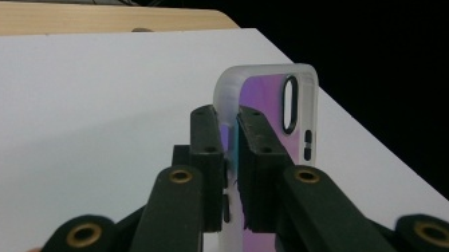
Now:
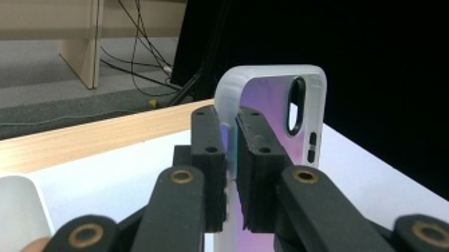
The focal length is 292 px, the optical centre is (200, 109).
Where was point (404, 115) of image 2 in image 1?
[369, 71]
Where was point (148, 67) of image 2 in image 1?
out of view
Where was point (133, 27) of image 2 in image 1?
out of view
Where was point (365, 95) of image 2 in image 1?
[335, 44]
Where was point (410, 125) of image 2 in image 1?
[373, 81]
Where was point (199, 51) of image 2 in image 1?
out of view
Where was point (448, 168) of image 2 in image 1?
[395, 128]
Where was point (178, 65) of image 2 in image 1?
out of view
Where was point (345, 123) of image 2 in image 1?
hidden
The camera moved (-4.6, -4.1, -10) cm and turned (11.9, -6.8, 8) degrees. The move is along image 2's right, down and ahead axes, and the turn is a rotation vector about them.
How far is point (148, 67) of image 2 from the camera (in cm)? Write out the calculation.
Match in image 1: out of view, so can't triangulate
Depth: about 217.4 cm
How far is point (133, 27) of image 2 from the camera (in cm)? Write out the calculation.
Match in image 1: out of view, so can't triangulate
Depth: about 168.8 cm
